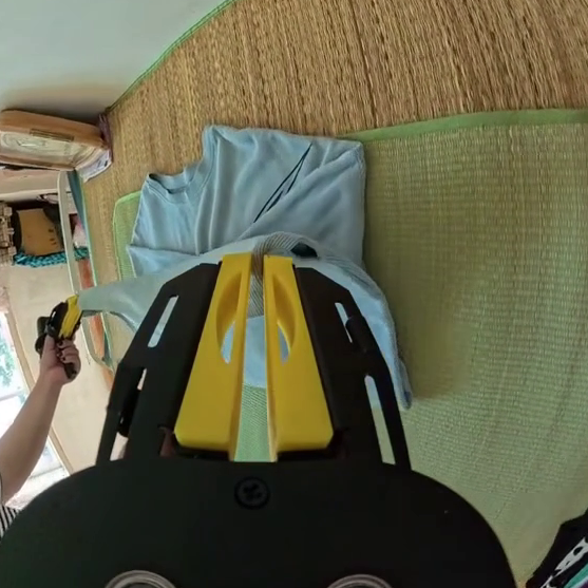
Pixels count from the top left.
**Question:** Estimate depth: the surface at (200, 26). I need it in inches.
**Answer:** 14.5 inches

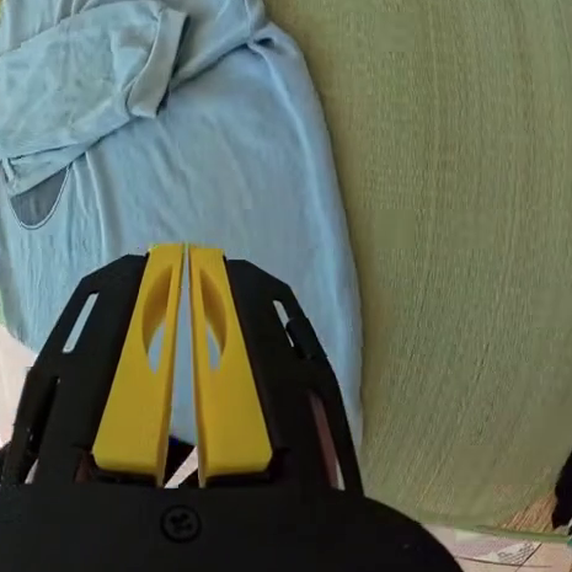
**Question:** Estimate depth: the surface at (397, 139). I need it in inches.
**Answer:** 11.0 inches

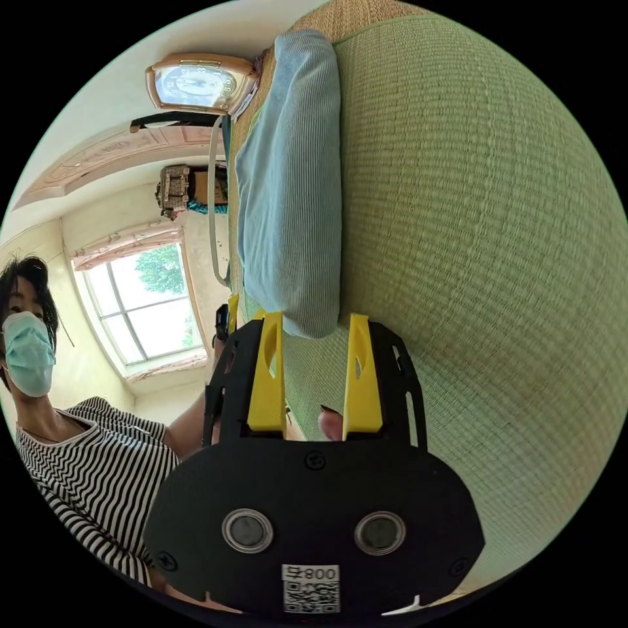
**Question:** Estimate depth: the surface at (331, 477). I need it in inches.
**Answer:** 1.6 inches

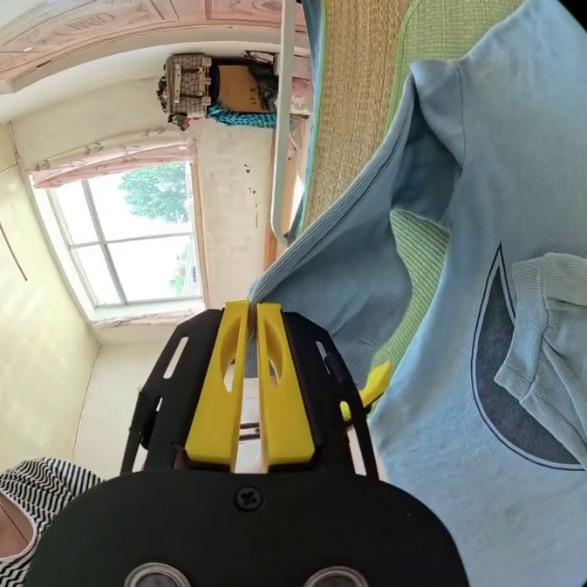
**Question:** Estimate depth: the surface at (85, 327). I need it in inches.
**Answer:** 116.5 inches

